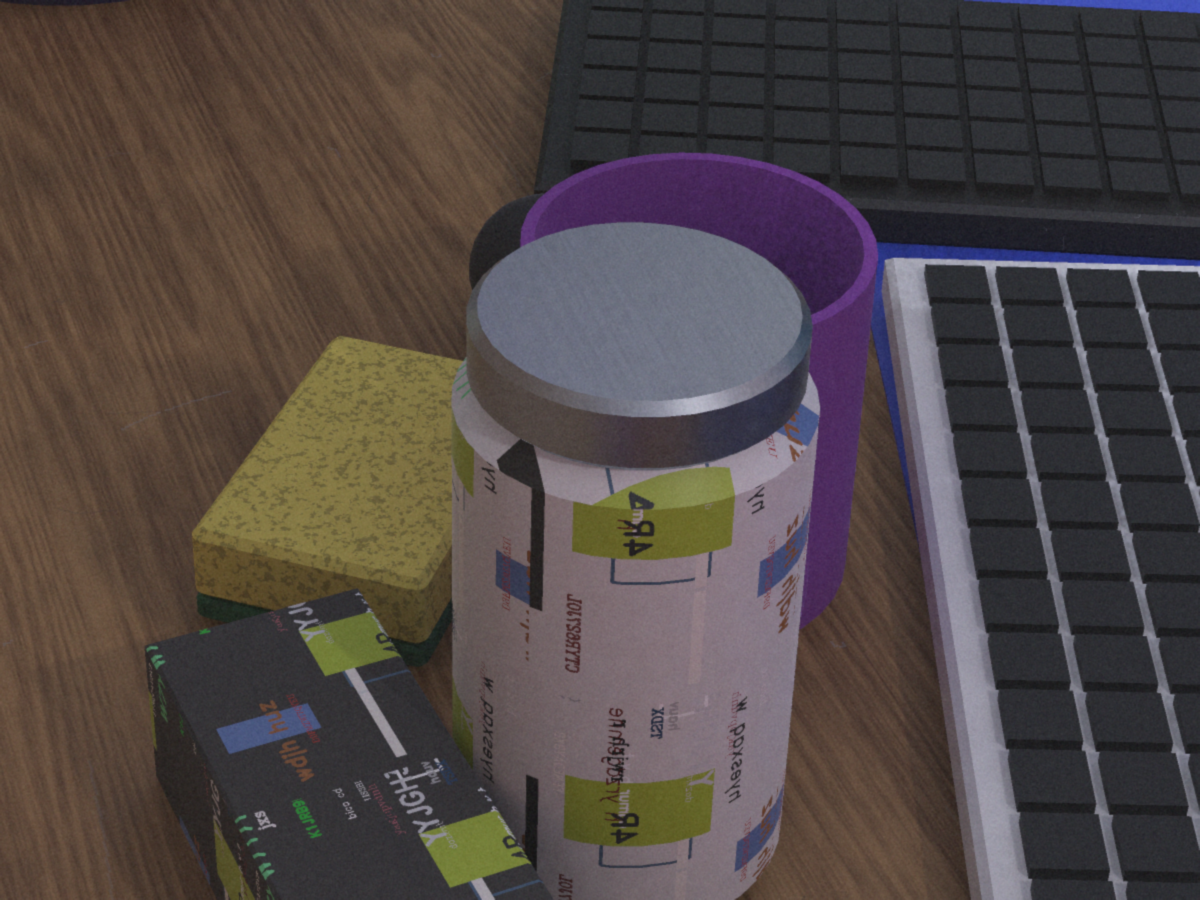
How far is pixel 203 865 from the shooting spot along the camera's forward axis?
55.1 centimetres

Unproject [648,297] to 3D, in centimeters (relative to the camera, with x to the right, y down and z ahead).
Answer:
(0.9, -2.8, 49.1)

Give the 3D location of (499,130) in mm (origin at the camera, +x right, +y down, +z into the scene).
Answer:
(-30, -96, 806)

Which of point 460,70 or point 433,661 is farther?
point 460,70

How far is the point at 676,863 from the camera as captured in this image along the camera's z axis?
1.727 feet

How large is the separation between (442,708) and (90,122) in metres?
0.283

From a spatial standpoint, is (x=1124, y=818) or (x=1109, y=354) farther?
(x=1109, y=354)

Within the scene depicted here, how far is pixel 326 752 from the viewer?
0.528 m

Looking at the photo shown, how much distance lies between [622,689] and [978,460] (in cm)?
17.7

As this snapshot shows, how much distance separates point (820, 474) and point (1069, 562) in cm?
6.5

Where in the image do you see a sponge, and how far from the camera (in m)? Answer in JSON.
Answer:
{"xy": [344, 499], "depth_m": 0.615}

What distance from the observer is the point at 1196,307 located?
0.706 metres

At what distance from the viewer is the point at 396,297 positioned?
730 mm

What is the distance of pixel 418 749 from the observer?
52.9 centimetres

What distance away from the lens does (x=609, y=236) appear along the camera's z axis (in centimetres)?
50.8

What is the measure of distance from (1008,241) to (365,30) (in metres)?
0.227

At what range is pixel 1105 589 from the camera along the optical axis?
0.608 metres

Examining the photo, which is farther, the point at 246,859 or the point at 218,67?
the point at 218,67
